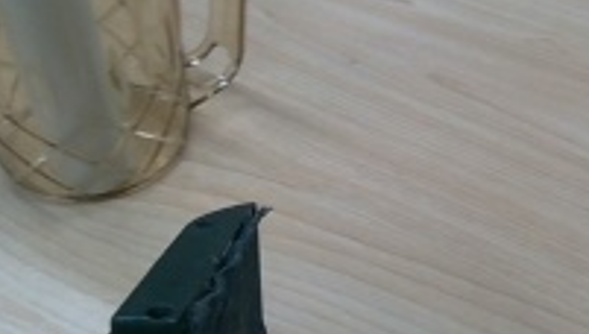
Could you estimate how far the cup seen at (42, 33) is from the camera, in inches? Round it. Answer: 7 inches
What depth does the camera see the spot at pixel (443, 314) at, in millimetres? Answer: 197 millimetres
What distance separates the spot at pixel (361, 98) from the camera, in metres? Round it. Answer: 0.28 metres
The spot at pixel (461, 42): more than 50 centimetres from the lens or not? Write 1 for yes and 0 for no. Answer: 0
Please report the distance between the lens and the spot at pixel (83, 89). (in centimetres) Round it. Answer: 20 centimetres
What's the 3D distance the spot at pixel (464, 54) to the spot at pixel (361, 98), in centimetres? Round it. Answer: 6 centimetres
